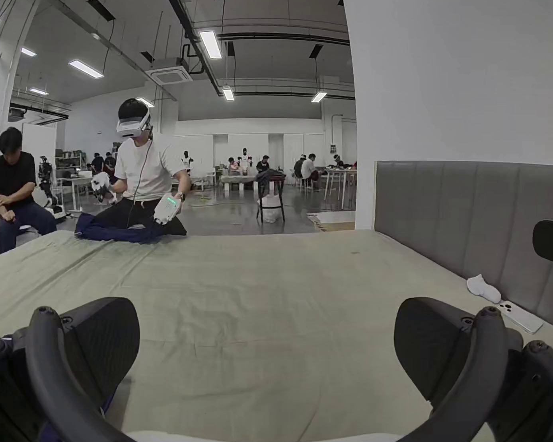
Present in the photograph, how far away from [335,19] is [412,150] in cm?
646.3

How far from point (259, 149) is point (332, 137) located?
281.9cm

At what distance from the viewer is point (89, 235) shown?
3.012ft

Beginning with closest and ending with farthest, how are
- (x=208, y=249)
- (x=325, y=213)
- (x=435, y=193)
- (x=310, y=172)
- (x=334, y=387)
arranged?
(x=334, y=387) < (x=435, y=193) < (x=208, y=249) < (x=325, y=213) < (x=310, y=172)

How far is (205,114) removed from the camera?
7.421 metres

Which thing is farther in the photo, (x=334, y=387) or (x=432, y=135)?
(x=432, y=135)

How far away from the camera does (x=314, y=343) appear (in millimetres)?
422

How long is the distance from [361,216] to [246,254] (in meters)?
1.048

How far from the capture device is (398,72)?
950 mm

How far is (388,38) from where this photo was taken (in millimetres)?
931

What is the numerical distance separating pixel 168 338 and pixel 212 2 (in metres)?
6.796

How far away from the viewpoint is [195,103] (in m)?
7.281

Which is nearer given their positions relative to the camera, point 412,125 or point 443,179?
point 443,179

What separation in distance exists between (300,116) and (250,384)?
8727 millimetres

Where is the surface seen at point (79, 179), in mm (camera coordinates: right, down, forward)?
(-4143, -740, 3508)

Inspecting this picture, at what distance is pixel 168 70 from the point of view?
4247mm

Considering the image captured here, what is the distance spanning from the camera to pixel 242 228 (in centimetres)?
315.0

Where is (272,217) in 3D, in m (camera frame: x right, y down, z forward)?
(-0.060, -0.048, 3.282)

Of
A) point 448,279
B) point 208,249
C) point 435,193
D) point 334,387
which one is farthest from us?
point 208,249

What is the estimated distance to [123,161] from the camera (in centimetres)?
118.8

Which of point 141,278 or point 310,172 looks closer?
point 141,278

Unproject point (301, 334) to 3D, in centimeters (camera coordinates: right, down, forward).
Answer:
(5.4, 24.5, 45.2)

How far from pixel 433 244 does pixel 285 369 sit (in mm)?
720
